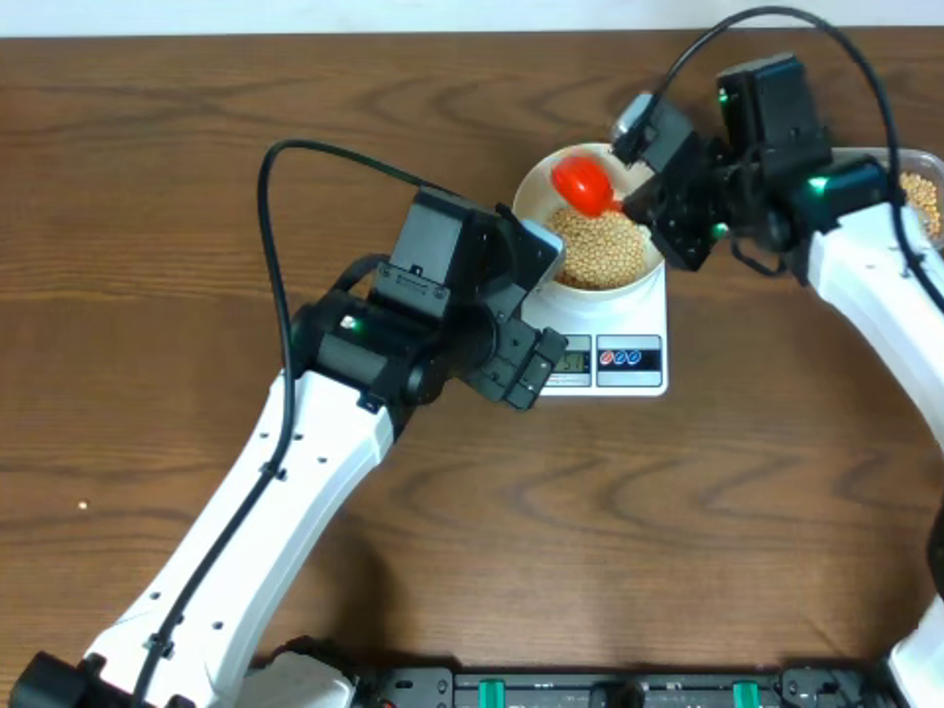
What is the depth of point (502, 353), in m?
0.67
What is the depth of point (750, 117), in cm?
63.5
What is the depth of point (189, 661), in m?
0.41
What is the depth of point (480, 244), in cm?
56.7
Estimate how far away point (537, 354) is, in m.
0.68
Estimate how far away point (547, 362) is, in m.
0.68
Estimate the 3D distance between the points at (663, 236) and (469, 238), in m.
0.22
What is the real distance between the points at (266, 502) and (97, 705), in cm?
13.5
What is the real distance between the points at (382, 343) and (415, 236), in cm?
8.0
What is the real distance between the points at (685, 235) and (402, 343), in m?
0.32
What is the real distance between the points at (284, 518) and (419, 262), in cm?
17.8
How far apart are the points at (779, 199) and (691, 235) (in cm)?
14.7
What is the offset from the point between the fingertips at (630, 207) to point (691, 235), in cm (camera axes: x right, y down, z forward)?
4.1, 3.7, -8.7
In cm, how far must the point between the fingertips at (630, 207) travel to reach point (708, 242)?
10.3
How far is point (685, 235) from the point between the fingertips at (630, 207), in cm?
10.4
